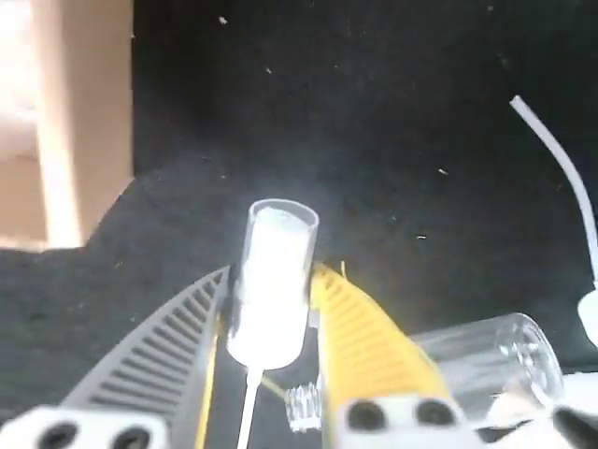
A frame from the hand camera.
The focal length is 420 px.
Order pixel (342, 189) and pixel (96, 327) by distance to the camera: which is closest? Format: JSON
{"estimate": "pixel (342, 189)"}
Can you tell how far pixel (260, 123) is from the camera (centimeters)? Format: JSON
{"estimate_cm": 16.4}
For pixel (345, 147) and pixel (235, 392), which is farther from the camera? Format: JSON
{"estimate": "pixel (235, 392)"}
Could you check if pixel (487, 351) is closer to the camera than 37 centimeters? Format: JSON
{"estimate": true}
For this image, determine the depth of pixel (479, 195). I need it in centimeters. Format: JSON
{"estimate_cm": 17.1}
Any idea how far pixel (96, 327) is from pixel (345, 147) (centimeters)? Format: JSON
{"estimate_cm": 15.1}
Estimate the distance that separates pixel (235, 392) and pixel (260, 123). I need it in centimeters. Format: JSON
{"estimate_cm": 14.2}
